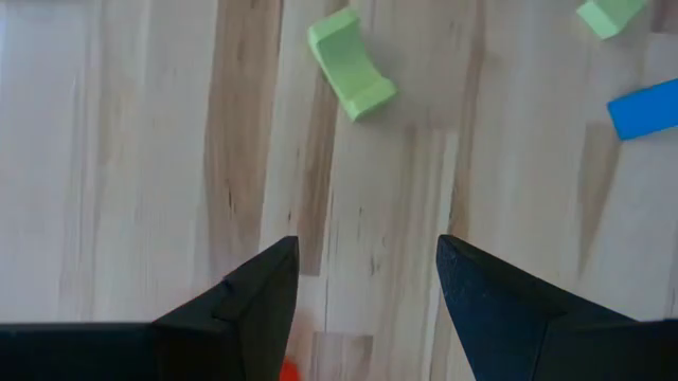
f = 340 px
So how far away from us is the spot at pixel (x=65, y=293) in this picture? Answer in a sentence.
It's 22.7 cm away.

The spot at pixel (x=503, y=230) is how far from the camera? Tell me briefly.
24.7 cm or so.

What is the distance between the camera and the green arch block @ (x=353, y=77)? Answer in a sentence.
I'd estimate 22.4 cm.

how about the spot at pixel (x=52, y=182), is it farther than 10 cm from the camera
Yes.

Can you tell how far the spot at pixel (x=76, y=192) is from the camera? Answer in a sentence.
It's roughly 22.4 cm from the lens.

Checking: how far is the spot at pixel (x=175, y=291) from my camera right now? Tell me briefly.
Roughly 23.2 cm from the viewpoint.

